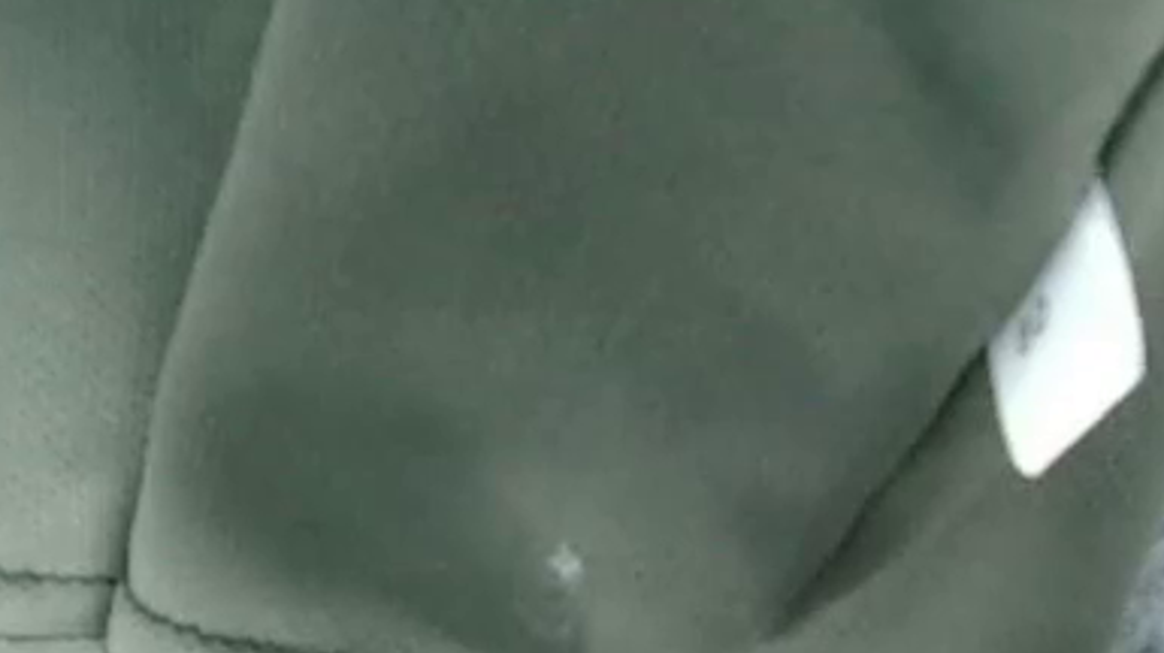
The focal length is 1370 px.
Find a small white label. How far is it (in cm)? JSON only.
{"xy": [1065, 340], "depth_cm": 12.4}
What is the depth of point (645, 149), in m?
0.114
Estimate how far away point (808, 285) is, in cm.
12.1
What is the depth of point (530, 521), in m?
0.128
